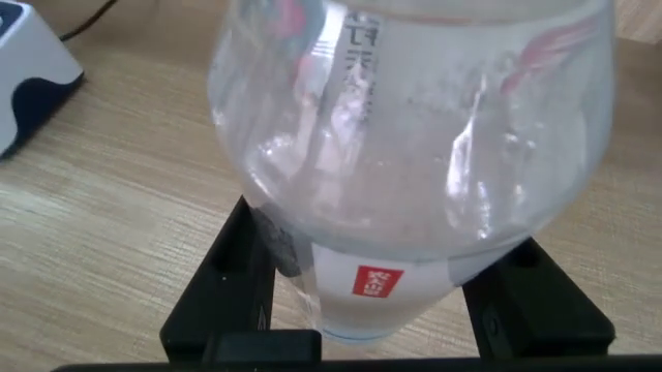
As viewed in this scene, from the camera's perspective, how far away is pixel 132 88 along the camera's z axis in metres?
0.303

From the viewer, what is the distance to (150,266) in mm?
214

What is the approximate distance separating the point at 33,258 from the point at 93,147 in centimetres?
9.2

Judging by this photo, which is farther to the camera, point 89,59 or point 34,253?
point 89,59

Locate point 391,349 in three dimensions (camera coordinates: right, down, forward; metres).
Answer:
(0.037, 0.096, 0.195)

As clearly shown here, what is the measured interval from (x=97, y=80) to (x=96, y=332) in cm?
22.6

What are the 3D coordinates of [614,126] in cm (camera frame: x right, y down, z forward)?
(25.8, -5.1, 30.1)

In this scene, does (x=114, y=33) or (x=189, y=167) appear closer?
(x=189, y=167)

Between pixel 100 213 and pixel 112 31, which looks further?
pixel 112 31

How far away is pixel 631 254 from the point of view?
0.771ft

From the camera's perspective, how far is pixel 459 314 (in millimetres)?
208

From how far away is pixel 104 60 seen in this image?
32.1cm

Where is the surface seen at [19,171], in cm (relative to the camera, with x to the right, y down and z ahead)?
(-22.8, -0.9, 24.9)

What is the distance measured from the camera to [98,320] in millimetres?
196

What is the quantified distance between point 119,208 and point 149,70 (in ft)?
0.492

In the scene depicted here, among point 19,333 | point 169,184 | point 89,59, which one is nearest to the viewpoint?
point 19,333

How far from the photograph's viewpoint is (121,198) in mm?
240

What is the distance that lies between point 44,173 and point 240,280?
0.840 ft

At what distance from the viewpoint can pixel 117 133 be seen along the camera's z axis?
273mm

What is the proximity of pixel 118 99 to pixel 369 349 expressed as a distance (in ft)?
0.936

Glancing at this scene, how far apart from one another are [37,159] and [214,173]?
0.442ft

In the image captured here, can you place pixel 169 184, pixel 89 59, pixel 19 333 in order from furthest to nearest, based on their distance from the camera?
pixel 89 59 > pixel 169 184 > pixel 19 333

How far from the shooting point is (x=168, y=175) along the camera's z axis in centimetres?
25.3
